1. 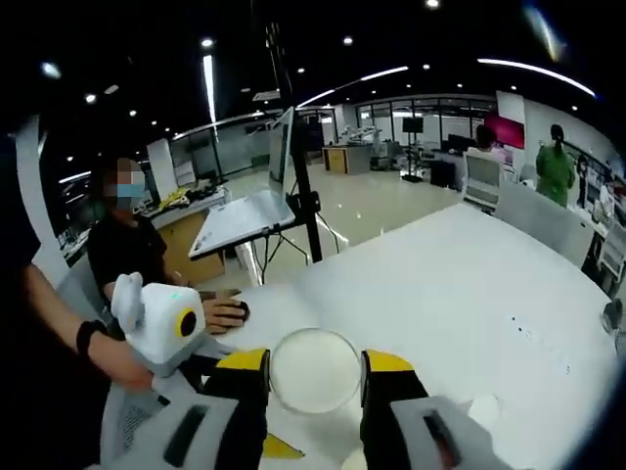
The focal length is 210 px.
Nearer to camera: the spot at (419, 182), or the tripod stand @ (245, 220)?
The tripod stand @ (245, 220).

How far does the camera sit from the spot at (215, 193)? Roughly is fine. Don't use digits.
One thousand six hundred ninety-nine millimetres.

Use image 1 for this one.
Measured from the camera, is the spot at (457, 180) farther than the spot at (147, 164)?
Nope.

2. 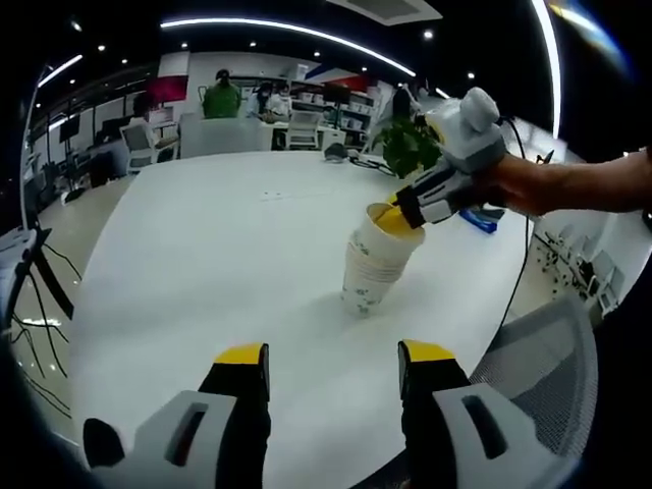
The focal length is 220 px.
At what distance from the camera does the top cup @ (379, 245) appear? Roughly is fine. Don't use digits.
Two hundred seventeen millimetres.

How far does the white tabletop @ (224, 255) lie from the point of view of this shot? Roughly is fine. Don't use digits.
Three hundred forty-six millimetres.

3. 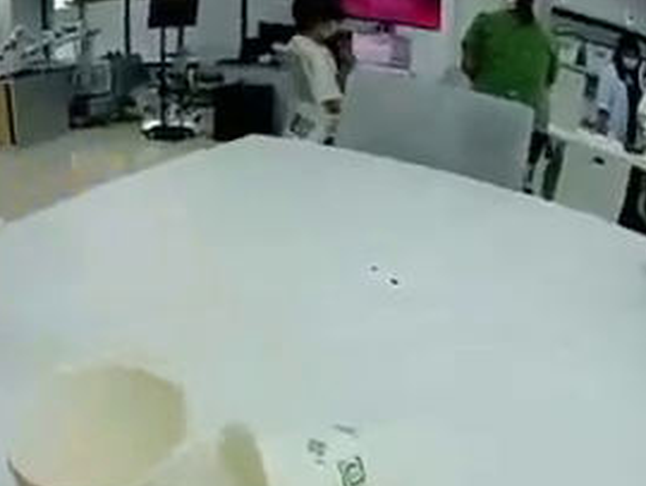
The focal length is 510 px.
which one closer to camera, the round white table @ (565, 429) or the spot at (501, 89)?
The round white table @ (565, 429).

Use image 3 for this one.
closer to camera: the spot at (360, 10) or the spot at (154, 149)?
The spot at (360, 10).

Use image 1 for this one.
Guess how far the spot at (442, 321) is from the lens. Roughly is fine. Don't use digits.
Three hundred forty-two millimetres.

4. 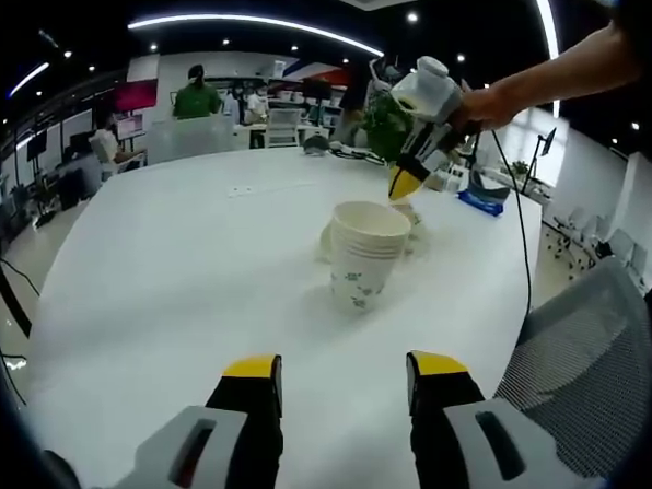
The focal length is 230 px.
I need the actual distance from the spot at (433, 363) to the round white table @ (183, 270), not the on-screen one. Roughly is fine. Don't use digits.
Three hundred six millimetres.

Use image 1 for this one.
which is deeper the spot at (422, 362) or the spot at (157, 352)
The spot at (422, 362).

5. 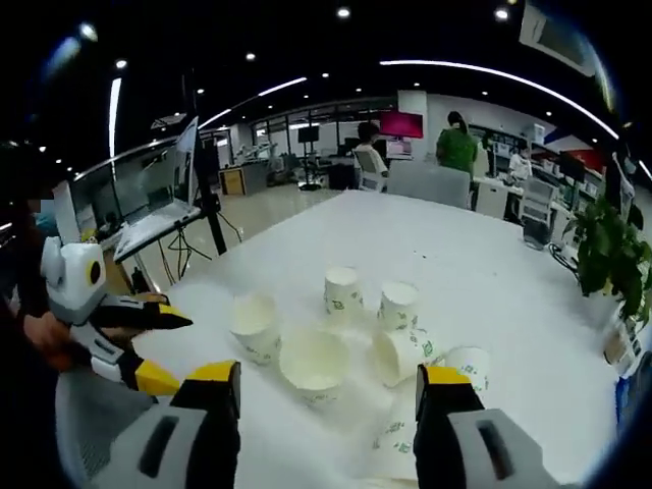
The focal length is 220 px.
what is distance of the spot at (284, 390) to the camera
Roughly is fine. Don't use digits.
Two hundred forty-five millimetres.

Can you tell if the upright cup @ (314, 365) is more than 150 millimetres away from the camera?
Yep.

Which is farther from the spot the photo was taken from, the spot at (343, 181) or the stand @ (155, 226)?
The spot at (343, 181).

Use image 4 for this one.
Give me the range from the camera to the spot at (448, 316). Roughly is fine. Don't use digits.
Two hundred forty-nine millimetres.

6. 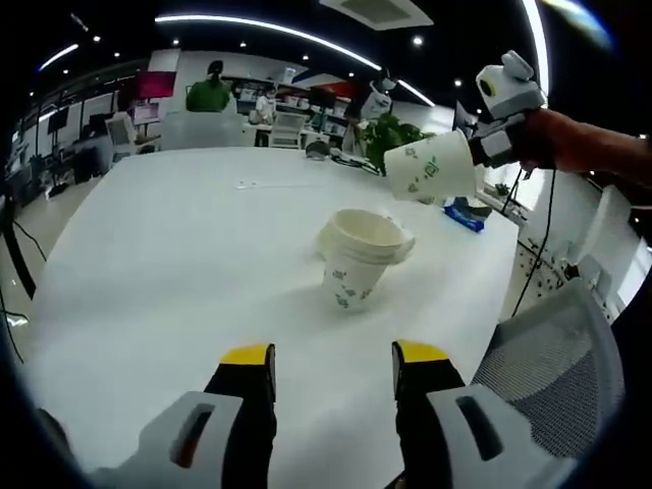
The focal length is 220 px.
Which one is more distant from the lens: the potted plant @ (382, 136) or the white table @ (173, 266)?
The potted plant.

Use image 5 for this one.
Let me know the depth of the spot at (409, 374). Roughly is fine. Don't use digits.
Two hundred eighteen millimetres.

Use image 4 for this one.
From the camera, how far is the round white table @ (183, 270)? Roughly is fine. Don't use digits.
Two hundred seventy-one millimetres.

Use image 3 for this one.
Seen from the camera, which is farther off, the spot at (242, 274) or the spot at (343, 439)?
The spot at (242, 274).

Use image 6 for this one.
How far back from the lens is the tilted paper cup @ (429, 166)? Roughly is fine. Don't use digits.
One hundred seventy-four millimetres.

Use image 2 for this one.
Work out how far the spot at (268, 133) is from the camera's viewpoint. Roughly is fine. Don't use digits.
Two thousand five hundred thirty-eight millimetres.

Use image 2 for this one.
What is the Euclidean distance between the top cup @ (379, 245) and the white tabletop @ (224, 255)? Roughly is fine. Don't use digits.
Two hundred seventy millimetres.

